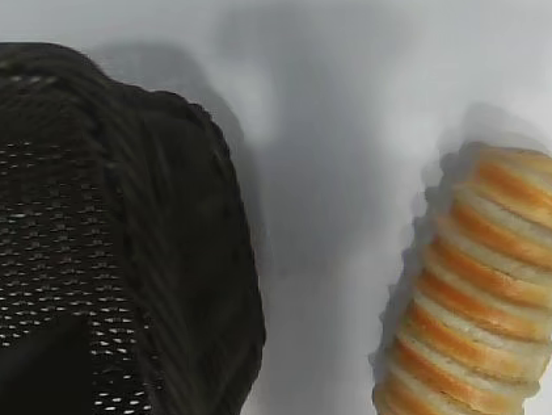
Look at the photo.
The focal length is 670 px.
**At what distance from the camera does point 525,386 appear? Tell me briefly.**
Approximately 0.259 meters.

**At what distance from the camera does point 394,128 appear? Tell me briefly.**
Approximately 0.315 meters.

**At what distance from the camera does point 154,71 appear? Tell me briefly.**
Approximately 0.373 meters.

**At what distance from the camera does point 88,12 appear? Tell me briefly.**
Approximately 0.389 meters.

